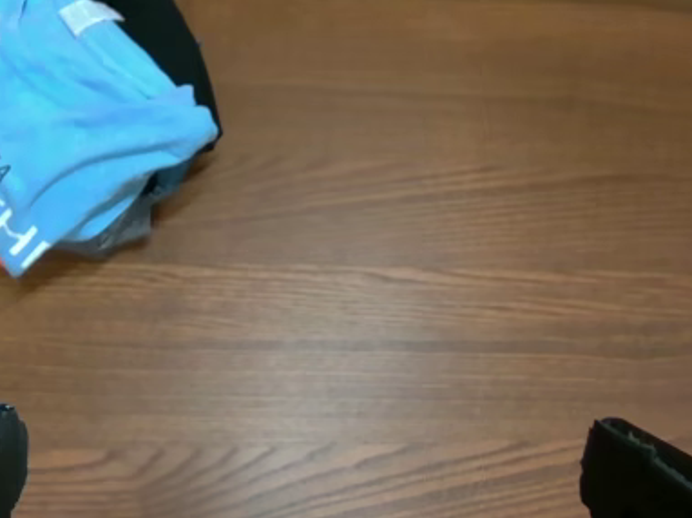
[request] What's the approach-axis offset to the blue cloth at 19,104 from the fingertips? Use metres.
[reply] Estimated 0.369 metres.
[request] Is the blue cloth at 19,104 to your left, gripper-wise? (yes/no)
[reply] Yes.
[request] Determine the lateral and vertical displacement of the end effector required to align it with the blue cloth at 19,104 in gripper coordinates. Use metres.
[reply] Move the gripper 0.220 metres left and 0.038 metres down.
